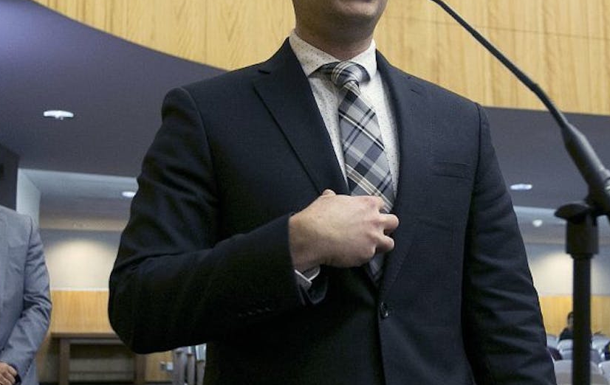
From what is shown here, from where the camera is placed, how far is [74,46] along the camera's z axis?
21.7 feet

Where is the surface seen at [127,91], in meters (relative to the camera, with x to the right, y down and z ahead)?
(-1.36, -0.78, 7.73)

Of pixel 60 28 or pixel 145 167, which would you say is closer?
pixel 145 167

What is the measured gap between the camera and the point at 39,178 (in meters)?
14.1

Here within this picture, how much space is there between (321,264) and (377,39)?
6.94 metres

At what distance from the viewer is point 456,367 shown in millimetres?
1328

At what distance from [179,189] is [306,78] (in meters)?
0.25

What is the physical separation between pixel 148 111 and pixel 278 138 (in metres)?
7.15

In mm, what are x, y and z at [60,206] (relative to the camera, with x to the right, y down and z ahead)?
(-3889, 217, 16129)

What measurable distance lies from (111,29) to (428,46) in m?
2.88

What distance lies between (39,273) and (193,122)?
2.32 metres

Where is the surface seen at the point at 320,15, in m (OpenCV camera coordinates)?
(0.02, -0.25, 1.39)

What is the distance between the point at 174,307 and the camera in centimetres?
119

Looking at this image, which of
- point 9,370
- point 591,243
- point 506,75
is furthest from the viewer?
point 506,75

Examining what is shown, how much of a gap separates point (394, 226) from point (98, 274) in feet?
57.2

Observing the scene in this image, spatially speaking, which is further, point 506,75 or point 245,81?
point 506,75

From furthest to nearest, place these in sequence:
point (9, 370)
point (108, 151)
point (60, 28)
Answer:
point (108, 151)
point (60, 28)
point (9, 370)

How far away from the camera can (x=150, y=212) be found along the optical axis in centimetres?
128

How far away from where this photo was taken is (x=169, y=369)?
588 inches

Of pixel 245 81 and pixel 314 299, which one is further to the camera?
pixel 245 81

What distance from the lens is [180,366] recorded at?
13326mm

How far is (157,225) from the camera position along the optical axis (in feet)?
4.18

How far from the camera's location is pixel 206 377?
4.47ft
